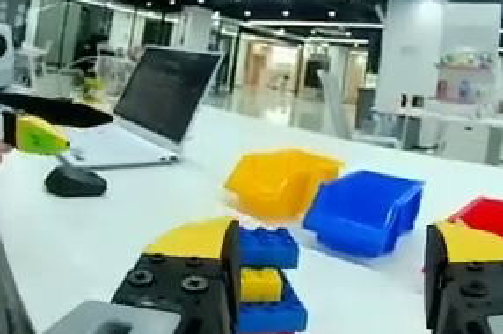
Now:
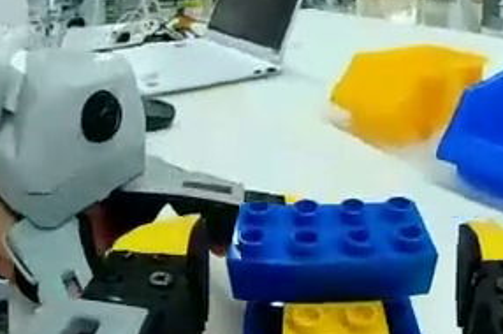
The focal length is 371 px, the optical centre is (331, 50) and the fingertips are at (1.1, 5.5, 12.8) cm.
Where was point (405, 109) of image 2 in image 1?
[282, 196]
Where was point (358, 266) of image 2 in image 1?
[267, 251]
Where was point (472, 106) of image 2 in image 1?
[328, 194]
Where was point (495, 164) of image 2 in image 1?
[342, 231]
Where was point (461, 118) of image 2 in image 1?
[320, 201]
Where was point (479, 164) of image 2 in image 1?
[332, 231]
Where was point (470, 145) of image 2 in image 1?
[326, 219]
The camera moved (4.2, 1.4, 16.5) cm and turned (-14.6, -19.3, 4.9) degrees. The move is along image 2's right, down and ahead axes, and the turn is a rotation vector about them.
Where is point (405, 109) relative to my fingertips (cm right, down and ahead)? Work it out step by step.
Match in image 1: (282, 196)
Lens distortion: too large to triangulate
Depth: about 37.5 cm
Right of the camera: about 7.6 cm
Down from the camera: about 6.1 cm
Offset = (right, down, depth) - fingertips = (7.6, 6.1, 37.5) - (1.1, 5.5, 12.8) = (6.5, 0.6, 24.7) cm
Between the fingers? no
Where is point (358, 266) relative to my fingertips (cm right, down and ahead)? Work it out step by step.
Match in image 1: (267, 251)
Lens distortion: too large to triangulate
Depth: about 9.3 cm
Right of the camera: about 0.8 cm
Down from the camera: about 6.2 cm
Offset = (right, down, depth) - fingertips = (0.8, 6.2, 9.3) - (1.1, 5.5, 12.8) = (-0.3, 0.7, -3.5) cm
Between the fingers? maybe
